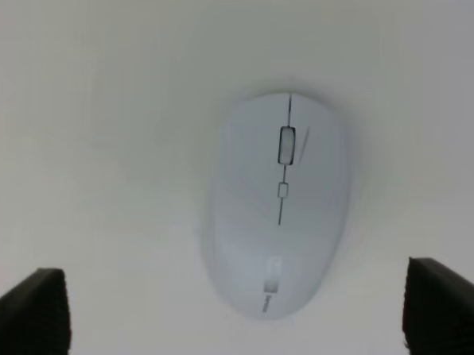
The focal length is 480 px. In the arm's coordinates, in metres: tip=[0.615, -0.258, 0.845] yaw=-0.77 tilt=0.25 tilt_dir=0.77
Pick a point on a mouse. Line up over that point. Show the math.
Mouse: at (278, 202)
Where the gripper would land: (217, 196)
Error right in the picture ~ 0.027 m
Error up in the picture ~ -0.002 m
Picture right, in the arm's axes = (cos(yaw), sin(yaw)) = (cos(-0.77), sin(-0.77)) = (0.718, -0.696)
Picture up, in the arm's axes = (-sin(yaw), cos(yaw)) = (0.696, 0.718)
Move = error right * picture right + error up * picture up = 0.027 * (0.718, -0.696) + (-0.002) * (0.696, 0.718) = (0.018, -0.020) m
Goal = tip + move = (0.615, -0.258) + (0.018, -0.020) = (0.633, -0.278) m
Distance to move = sqrt(0.018**2 + (-0.020)**2) = 0.027 m
Already lined up (within 0.02 m)? 0.027 >= 0.02, so no
